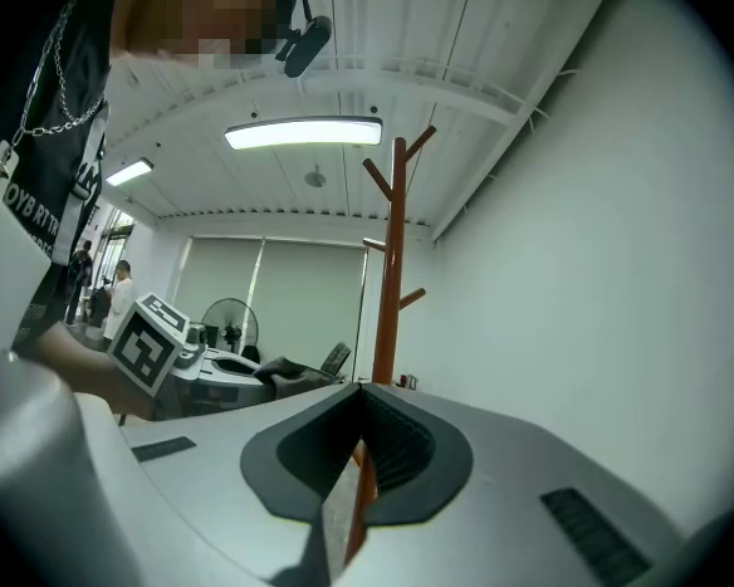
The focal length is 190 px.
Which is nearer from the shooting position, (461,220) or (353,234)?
(461,220)

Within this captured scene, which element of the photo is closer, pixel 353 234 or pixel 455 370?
pixel 455 370

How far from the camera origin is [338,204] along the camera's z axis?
209.9cm

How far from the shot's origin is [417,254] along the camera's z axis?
2.31m

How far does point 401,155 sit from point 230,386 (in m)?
0.50

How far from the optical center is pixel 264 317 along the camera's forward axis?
221.2 centimetres

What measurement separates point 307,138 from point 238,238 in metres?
1.96

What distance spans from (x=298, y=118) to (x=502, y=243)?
1.59 metres

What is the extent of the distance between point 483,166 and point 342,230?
168.0 centimetres

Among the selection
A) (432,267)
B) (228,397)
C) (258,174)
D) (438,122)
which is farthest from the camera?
(432,267)

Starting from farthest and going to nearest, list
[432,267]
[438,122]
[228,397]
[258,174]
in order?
1. [432,267]
2. [258,174]
3. [438,122]
4. [228,397]

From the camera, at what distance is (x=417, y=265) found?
7.479 ft

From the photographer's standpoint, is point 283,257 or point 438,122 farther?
point 283,257

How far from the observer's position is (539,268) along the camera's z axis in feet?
2.77

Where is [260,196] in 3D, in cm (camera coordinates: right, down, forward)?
(-129.4, -116.8, 197.6)

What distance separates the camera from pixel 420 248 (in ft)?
7.61

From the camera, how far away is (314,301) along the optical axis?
89.26 inches

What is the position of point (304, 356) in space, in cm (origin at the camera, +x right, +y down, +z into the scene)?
(-74.5, 75.7, 216.9)

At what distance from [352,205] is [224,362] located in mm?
2193

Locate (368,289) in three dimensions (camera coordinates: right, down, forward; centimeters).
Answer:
(2.2, -4.4, 226.9)

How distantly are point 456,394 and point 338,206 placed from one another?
93.06 inches

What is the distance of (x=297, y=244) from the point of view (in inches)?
92.90

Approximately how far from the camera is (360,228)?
232.0 centimetres
